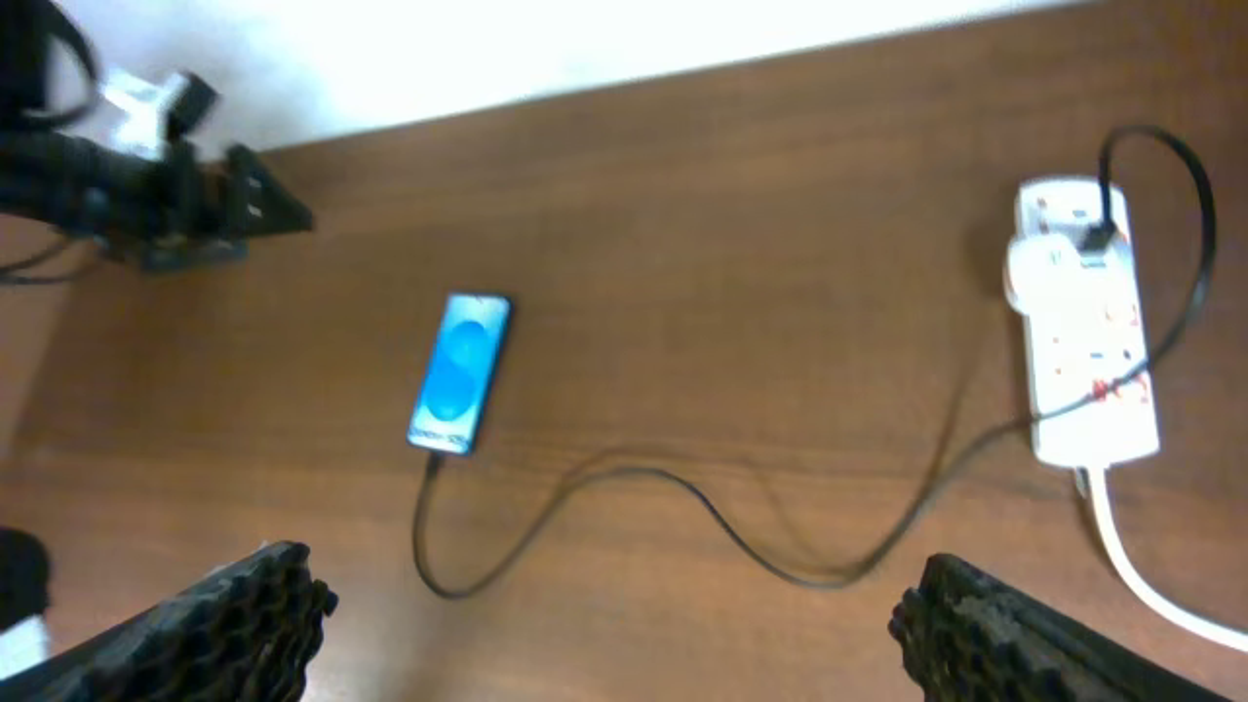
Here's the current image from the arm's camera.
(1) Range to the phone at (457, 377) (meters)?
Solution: 0.613 meters.
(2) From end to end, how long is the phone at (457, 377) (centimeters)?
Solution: I'd say 15.7 centimeters.
